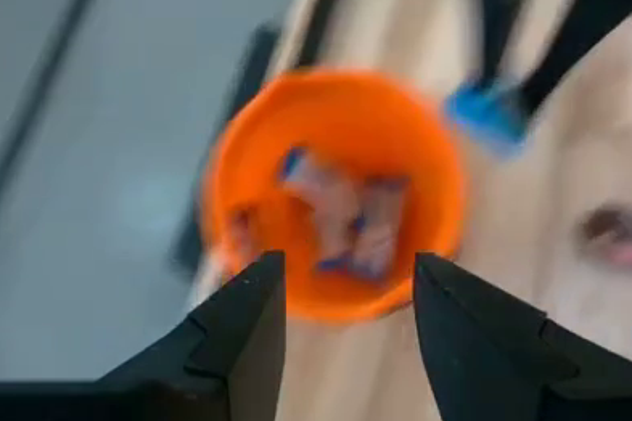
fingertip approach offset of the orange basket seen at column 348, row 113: 0.287 m.
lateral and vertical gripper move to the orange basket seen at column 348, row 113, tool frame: Right by 0.022 m, then down by 0.028 m.
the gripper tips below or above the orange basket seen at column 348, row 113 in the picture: Below.
